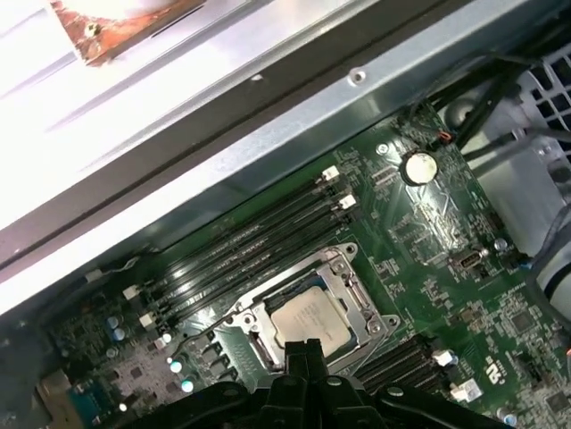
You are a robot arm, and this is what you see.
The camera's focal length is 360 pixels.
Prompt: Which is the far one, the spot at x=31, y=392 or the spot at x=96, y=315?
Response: the spot at x=96, y=315

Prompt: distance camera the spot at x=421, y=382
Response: roughly 0.230 m

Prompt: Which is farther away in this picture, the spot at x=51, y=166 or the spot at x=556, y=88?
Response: the spot at x=51, y=166

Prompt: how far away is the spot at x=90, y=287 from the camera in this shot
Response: roughly 0.213 m

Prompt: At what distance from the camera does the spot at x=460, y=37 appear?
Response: roughly 0.086 m

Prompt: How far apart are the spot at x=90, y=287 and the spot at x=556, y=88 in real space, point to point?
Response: roughly 0.311 m

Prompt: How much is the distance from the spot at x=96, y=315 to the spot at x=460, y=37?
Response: roughly 0.256 m

